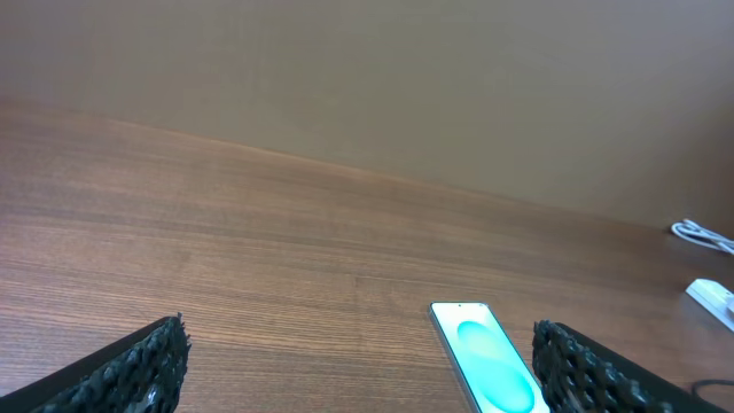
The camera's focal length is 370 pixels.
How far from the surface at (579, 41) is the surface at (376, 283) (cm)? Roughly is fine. about 49 cm
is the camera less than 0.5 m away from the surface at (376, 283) yes
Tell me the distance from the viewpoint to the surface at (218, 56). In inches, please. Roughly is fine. about 21 in
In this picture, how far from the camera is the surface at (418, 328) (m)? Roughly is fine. about 0.35 m
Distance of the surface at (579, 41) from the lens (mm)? about 566 mm
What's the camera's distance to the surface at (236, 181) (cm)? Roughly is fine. about 50 cm
